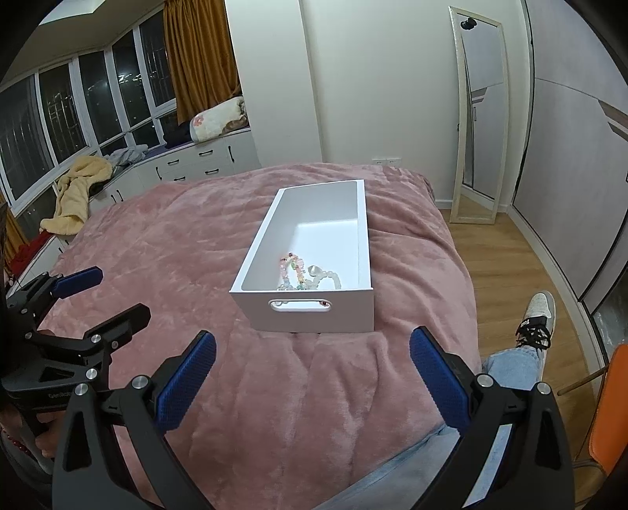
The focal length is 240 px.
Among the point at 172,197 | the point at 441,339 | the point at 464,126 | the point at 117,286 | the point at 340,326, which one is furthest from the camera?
the point at 464,126

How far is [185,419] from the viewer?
0.264 m

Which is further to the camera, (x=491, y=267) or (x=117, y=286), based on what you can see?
(x=491, y=267)

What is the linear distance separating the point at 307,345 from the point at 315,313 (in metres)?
0.060

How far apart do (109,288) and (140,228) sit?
279 mm

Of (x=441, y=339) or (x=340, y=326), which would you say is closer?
(x=441, y=339)

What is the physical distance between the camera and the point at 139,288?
0.472m

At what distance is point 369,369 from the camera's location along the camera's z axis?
26.8cm

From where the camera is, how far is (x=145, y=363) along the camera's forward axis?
0.335 metres

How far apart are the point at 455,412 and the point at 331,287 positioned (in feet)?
1.135

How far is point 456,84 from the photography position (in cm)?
90.4

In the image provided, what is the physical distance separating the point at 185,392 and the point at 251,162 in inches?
70.70

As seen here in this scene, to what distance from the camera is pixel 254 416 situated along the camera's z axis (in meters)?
0.262

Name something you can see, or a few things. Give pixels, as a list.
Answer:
- pale sneaker [538, 318]

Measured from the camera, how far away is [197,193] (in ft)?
2.620

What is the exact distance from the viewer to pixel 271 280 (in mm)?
404

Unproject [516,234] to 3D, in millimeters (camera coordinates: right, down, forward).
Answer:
(1389, -177, 1217)

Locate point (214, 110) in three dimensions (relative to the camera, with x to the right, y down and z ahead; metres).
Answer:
(-0.723, -1.086, 1.387)
